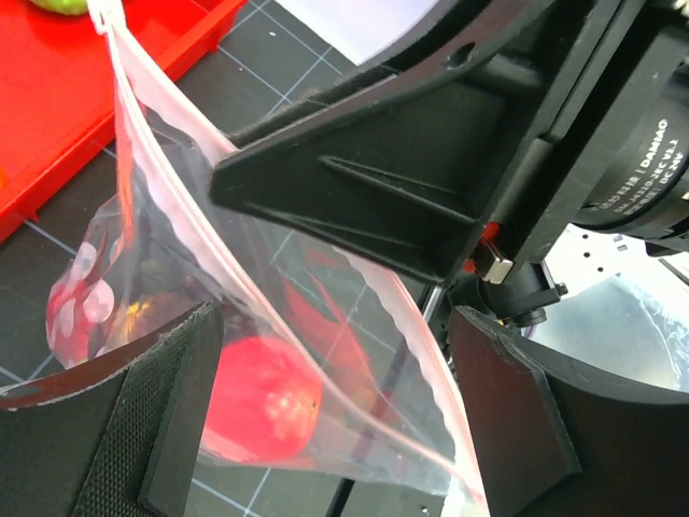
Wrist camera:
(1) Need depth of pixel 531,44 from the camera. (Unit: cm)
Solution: ~10.6 centimetres
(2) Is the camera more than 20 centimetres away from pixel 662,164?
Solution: no
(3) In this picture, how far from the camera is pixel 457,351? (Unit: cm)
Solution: ~13.9 centimetres
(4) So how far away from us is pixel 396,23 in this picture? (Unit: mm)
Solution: ~616 millimetres
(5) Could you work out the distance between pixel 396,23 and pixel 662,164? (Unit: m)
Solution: ~0.584 metres
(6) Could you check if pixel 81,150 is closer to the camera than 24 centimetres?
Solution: no
